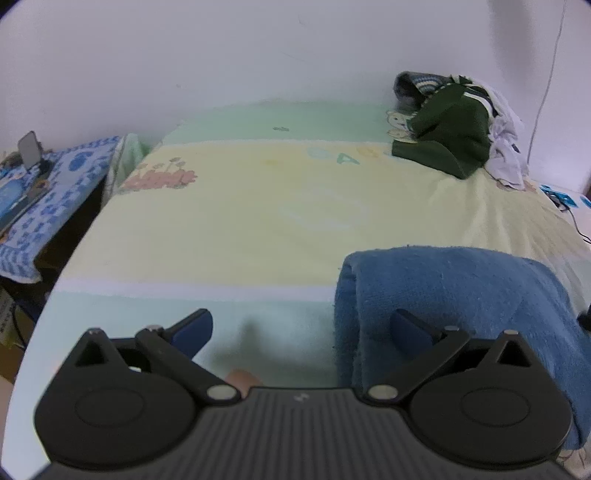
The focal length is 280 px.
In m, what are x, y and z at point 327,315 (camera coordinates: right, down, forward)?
(0.018, 0.054, 0.209)

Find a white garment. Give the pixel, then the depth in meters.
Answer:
(508, 148), 0.411 meters

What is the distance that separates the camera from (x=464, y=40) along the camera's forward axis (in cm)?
46.6

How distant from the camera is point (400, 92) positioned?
1.747 feet

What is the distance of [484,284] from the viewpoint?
0.15 meters

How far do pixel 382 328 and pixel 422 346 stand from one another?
35 millimetres

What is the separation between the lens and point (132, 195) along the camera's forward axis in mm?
322

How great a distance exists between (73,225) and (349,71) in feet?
2.26

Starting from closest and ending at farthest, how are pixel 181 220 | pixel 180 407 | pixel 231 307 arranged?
pixel 180 407, pixel 231 307, pixel 181 220

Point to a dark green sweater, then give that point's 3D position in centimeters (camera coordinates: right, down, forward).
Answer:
(449, 137), at (26.8, -20.1, 43.1)

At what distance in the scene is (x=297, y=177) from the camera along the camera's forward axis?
1.175ft

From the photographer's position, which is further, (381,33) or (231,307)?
(381,33)

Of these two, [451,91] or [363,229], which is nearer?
[363,229]

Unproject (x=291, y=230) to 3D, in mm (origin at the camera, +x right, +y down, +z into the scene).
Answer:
(-14, -15, 279)

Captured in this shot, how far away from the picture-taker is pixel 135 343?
0.264ft

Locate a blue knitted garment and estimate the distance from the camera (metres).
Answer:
(454, 295), 0.142 metres

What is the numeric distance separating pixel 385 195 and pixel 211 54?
0.53m

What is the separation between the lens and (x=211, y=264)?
0.24 meters

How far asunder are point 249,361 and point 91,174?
0.49 m

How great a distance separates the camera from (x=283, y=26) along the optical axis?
474 mm
